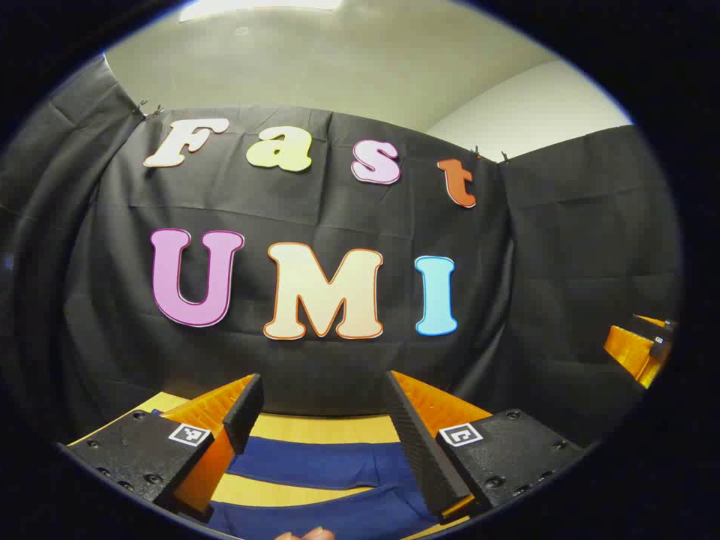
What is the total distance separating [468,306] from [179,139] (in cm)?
130.3

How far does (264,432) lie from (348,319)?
47.6 centimetres

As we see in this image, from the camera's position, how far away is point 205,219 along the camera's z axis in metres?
0.582

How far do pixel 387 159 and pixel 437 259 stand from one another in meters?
0.458

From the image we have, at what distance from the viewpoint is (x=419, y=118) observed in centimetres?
198.2

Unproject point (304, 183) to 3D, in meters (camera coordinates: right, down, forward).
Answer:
(-0.168, -0.311, 0.695)

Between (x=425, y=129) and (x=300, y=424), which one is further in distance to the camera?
(x=425, y=129)

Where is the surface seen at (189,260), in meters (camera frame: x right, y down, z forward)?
(-0.484, -0.034, 0.560)

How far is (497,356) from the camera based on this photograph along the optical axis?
850 mm

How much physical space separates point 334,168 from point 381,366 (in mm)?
746

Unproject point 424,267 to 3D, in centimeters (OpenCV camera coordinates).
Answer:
(21.6, -1.1, 78.7)

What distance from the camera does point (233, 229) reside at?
60.6cm

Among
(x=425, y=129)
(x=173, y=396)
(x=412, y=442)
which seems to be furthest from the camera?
(x=425, y=129)

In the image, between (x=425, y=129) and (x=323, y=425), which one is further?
(x=425, y=129)

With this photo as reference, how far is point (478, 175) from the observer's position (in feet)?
3.093

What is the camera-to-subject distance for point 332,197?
28.60 inches

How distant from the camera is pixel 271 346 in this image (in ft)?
1.999

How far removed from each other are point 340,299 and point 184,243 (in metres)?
0.499

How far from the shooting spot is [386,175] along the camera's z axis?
0.812 m

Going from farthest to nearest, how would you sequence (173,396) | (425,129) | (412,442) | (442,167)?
(425,129)
(442,167)
(173,396)
(412,442)

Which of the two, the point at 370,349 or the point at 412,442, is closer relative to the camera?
the point at 412,442

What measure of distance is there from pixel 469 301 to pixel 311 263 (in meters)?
0.599

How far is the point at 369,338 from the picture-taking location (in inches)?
27.17
